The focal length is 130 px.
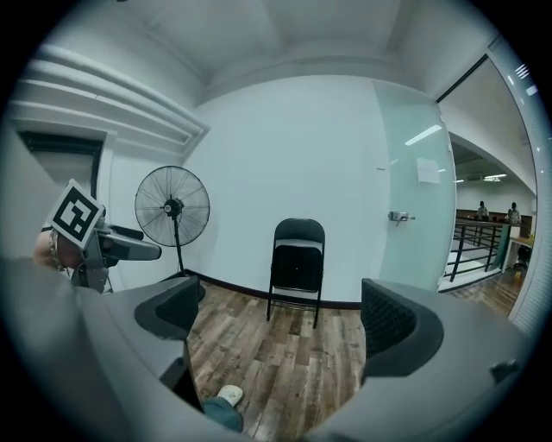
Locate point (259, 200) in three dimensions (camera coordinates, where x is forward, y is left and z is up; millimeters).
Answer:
(1255, 167, 180)

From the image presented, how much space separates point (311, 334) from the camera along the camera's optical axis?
0.882 metres

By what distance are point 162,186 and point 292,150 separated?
126.7cm

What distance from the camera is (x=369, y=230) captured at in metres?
1.023

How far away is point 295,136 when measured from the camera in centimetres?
109.5

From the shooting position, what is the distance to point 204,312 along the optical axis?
3.471 feet

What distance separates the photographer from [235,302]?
1271 millimetres

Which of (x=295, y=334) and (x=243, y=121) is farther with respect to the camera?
(x=243, y=121)

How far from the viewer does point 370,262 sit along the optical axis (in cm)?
104.3

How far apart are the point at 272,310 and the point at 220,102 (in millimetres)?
2517

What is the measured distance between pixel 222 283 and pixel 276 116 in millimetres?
2025

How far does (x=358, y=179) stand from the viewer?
3.296 feet

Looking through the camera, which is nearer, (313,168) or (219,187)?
(313,168)

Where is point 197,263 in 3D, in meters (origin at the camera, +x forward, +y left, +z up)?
(1.599, 1.086, -0.618)

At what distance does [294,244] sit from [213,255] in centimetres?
102.8

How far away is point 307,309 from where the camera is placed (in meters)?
1.157

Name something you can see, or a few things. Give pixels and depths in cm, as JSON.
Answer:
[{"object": "chair", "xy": [297, 263], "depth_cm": 109.7}]
